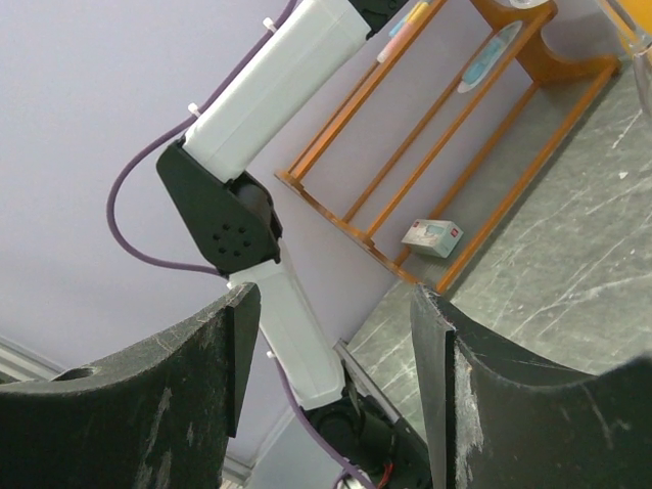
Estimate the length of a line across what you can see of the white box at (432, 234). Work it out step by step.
Actual size ≈ 6.1 cm
Opposite edges: (429, 254), (435, 220)
Apparent size = √((435 − 429)² + (254 − 220)²) = 35 px
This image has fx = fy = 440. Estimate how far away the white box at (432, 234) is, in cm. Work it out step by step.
Depth = focal length × actual size / apparent size = 440 × 6.1 / 35 = 76.7 cm
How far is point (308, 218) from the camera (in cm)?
80.0
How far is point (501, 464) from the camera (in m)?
0.064
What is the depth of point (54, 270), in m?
0.678
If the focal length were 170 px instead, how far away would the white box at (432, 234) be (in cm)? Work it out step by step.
Depth = focal length × actual size / apparent size = 170 × 6.1 / 35 = 29.6 cm
